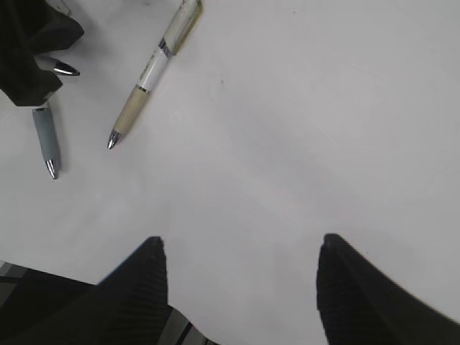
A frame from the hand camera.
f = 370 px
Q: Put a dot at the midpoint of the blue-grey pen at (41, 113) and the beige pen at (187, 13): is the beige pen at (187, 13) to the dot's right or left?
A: right
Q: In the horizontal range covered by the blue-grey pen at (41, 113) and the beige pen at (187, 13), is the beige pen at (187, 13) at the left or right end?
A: right
